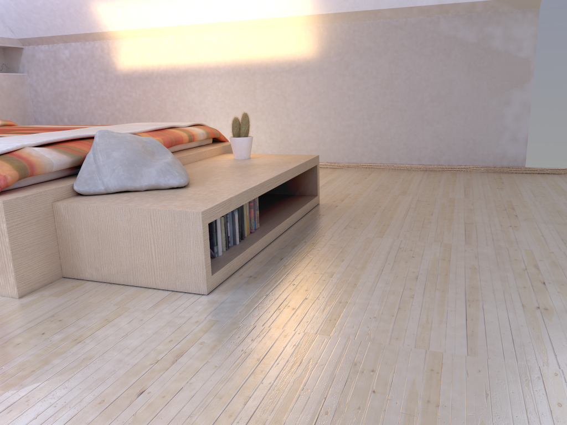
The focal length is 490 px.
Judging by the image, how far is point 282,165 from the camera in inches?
104

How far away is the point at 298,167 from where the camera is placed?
2.64 metres

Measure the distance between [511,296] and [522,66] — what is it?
9.02 feet

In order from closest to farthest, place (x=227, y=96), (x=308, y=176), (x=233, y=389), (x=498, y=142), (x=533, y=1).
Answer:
(x=233, y=389) → (x=308, y=176) → (x=533, y=1) → (x=498, y=142) → (x=227, y=96)

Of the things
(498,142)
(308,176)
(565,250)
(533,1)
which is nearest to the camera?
(565,250)

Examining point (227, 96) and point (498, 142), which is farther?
point (227, 96)

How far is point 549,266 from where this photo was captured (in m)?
1.92

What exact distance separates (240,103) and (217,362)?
3.61m

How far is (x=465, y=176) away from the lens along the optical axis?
3.85 metres

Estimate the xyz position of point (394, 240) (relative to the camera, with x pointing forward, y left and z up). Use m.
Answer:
(2.30, -0.52, -0.13)

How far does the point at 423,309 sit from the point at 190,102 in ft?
12.3

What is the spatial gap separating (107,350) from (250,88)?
3.52m

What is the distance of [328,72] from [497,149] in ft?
5.07

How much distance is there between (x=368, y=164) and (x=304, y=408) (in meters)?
3.41

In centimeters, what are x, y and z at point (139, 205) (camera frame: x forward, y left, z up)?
(178, 52, 3)

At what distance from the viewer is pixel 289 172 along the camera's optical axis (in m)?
2.52

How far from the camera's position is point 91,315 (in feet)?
5.26

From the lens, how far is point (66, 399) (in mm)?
1163

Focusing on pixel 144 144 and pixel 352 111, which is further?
pixel 352 111

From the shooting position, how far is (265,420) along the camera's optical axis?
42.1 inches

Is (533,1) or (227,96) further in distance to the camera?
(227,96)

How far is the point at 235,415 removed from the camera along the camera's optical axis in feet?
3.57

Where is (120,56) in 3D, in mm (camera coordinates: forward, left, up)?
(4922, 1635, 1568)
